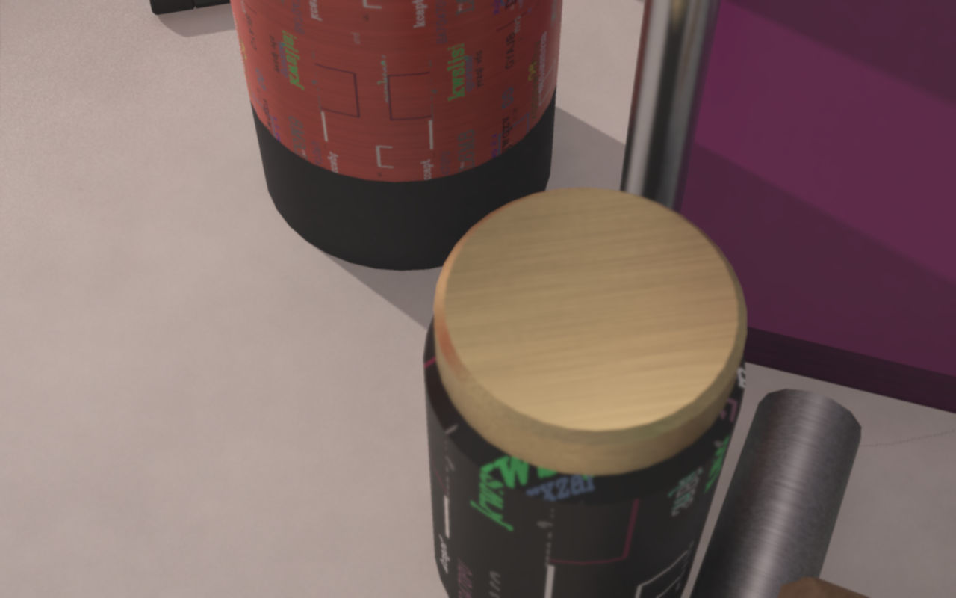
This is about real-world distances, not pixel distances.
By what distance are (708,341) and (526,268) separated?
0.037 metres

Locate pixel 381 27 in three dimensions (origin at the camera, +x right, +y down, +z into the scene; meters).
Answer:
(-0.022, -0.063, 0.320)

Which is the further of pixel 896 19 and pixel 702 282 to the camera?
pixel 896 19

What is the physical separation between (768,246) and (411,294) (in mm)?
101

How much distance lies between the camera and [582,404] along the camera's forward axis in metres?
0.247

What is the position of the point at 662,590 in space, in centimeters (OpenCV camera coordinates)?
(4.1, 6.5, 30.8)

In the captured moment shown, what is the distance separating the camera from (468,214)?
38.4 centimetres

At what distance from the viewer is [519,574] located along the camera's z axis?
290mm

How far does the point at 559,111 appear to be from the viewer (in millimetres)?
434

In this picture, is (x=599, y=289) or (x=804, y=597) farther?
(x=804, y=597)

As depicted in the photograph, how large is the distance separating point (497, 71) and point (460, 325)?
0.107 metres

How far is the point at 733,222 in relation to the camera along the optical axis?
387mm

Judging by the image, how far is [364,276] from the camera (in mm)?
397

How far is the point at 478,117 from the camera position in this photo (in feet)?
1.159

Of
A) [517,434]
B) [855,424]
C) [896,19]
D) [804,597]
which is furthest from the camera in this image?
[896,19]

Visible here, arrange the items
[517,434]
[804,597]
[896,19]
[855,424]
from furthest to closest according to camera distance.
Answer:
1. [896,19]
2. [855,424]
3. [804,597]
4. [517,434]

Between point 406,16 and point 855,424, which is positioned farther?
point 855,424

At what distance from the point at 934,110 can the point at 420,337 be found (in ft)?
0.551

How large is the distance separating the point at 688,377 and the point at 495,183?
14.2 cm

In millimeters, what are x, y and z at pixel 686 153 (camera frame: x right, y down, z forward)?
(48, -33, 315)

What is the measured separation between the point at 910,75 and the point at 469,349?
0.741ft

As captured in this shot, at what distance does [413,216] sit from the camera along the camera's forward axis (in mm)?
378

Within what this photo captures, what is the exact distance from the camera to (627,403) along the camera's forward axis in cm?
24.7
